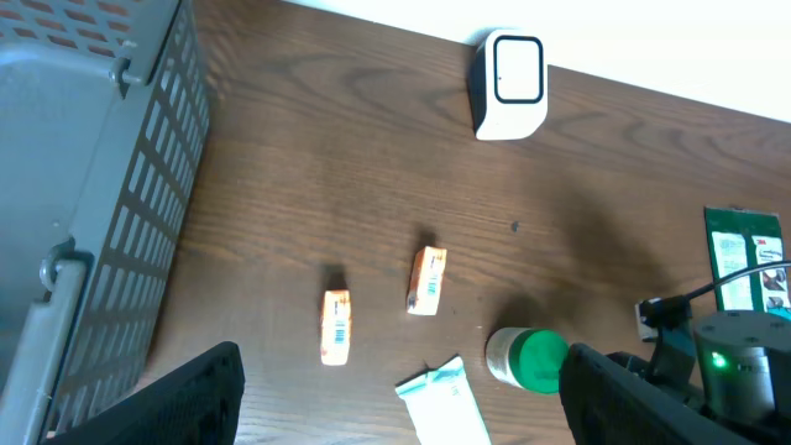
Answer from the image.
**Question:** Quick one: depth of the green lid seen at x=539, y=347? No need to be exact.
**Answer:** around 428mm

**Question:** Estimate the left/right move needed to align the gripper with the green lid seen at x=539, y=347. No need to be exact.
**Answer:** right: 151mm

